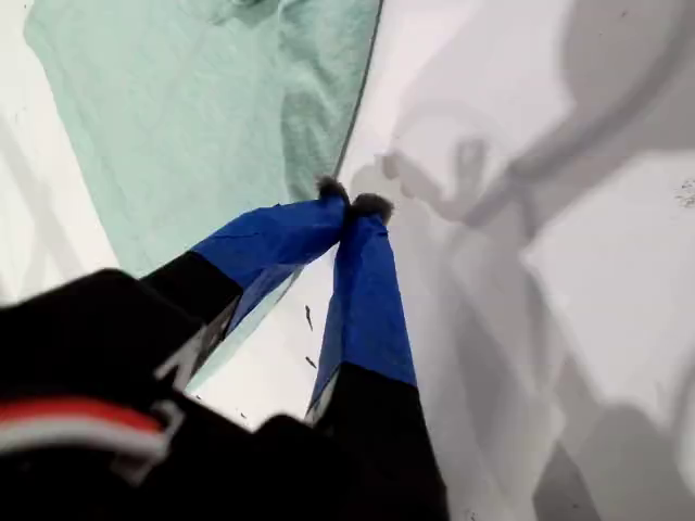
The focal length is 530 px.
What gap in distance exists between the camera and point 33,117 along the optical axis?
1.166 ft

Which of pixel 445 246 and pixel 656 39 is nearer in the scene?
pixel 656 39

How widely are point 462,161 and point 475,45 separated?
3.1 centimetres

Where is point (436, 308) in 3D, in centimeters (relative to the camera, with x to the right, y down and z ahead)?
(2.9, 1.5, 16.8)

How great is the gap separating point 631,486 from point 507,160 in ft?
0.30

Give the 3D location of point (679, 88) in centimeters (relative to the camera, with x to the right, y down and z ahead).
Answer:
(7.3, -3.7, 11.6)

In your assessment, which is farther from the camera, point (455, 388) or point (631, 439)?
point (455, 388)

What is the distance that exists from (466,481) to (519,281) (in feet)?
0.23

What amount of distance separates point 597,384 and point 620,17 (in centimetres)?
9.0

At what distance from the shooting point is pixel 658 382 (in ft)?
0.43

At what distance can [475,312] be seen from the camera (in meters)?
0.16

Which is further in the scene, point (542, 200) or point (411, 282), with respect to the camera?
point (411, 282)

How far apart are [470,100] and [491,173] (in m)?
0.02

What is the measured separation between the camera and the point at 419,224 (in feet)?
0.54

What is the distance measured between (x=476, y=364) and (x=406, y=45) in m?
0.10

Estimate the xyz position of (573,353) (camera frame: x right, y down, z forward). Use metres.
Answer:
(0.061, 0.025, 0.144)

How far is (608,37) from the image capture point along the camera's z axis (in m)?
0.12

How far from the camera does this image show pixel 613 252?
132 millimetres

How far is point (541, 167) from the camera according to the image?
139 millimetres

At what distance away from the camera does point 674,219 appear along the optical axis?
4.81 inches

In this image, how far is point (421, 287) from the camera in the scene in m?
0.17
